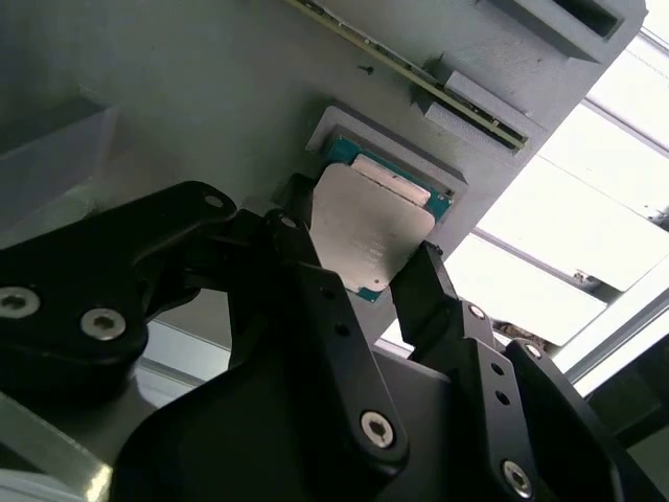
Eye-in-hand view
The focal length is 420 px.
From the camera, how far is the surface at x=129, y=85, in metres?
0.147 m
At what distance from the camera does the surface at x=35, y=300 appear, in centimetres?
6.1 cm
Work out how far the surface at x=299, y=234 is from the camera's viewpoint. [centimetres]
11.1 cm
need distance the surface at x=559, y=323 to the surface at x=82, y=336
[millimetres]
202 mm
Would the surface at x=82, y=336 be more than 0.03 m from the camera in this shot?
Yes
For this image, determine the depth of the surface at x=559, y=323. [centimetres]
19.8 cm
